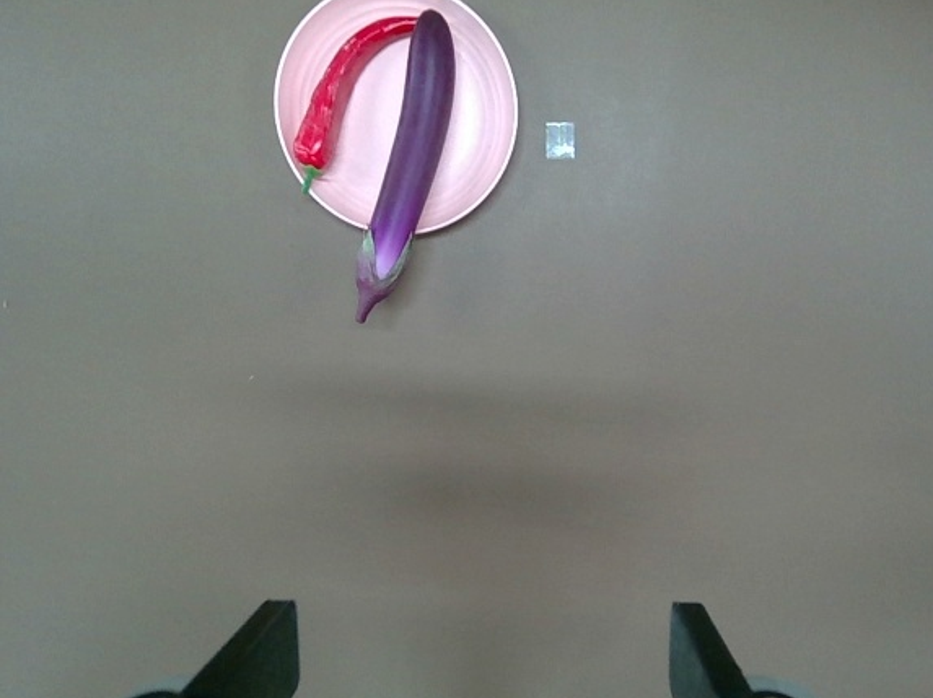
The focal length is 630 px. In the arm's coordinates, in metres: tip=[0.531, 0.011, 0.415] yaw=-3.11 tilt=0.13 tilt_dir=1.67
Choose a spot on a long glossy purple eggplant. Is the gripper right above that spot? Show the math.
Long glossy purple eggplant: at (417, 147)
Going straight down, the gripper lands at: (510, 344)
Gap right in the image ≈ -0.068 m
Gap up in the image ≈ 0.167 m
Image right, in the arm's axes = (cos(yaw), sin(yaw)) = (cos(-3.11), sin(-3.11)) = (-1.000, -0.032)
Image up, in the arm's axes = (-sin(yaw), cos(yaw)) = (0.032, -1.000)
Move = gap right × image right + gap up × image up = -0.068 × (-1.000, -0.032) + 0.167 × (0.032, -1.000) = (0.073, -0.165) m
Target = tip + move = (0.531, 0.011) + (0.073, -0.165) = (0.604, -0.154) m
Distance to move = √(0.073² + (-0.165)²) = 0.180 m
Lined up (within 0.02 m)? 0.180 ≥ 0.02, so no
